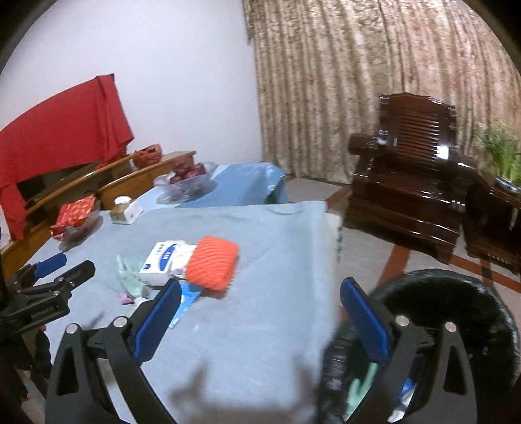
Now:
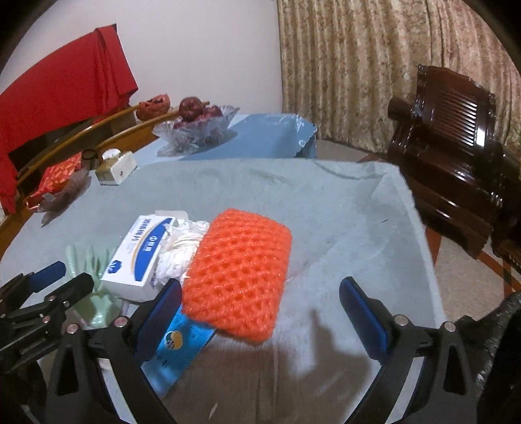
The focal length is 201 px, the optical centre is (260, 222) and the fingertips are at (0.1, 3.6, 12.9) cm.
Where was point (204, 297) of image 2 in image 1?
[194, 276]
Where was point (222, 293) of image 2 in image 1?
[202, 274]
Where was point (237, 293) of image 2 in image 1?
[209, 274]
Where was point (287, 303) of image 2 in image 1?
[236, 280]
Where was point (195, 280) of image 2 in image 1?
[190, 269]
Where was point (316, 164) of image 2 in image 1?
[264, 207]
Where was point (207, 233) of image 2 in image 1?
[195, 249]
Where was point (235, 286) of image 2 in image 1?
[208, 271]
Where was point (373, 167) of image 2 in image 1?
[301, 205]
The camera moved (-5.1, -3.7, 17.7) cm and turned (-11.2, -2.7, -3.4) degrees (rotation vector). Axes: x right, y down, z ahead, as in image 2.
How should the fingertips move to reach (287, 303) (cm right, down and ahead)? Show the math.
Match in image 1: (236, 280)
Lens distortion: small
Without the rotation = (236, 280) rotated by (11.2, 2.7, 3.4) degrees = (244, 238)
Shift in y = 238 - 303 = -65 px
Pixels from centre = 238 - 222 = 16 px
Depth = (focal length * move down - pixels from centre * move ahead) / shift = (201 * (-3.7) - 16 * 17.7) / (-65) = (-743.7 - 283.2) / (-65) = -1026.9 / (-65) = 15.8 cm
Right of the camera: about 2.3 cm
Down from the camera: about 6.8 cm
From the fingertips = (right, down, depth) - fingertips = (2.3, 6.8, 15.8) - (0.1, 3.6, 12.9) = (2.2, 3.2, 2.9) cm
Between the fingers? no
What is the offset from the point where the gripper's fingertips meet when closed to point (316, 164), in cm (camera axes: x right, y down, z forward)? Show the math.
Match in image 1: (264, 207)
Lens distortion: too large to triangulate
Depth: about 30.7 cm
Right of the camera: about 9.2 cm
Down from the camera: about -9.3 cm
From the fingertips = (right, down, depth) - fingertips = (9.2, -9.3, 30.7) - (0.1, 3.6, 12.9) = (9.1, -12.9, 17.8) cm
Between the fingers? no
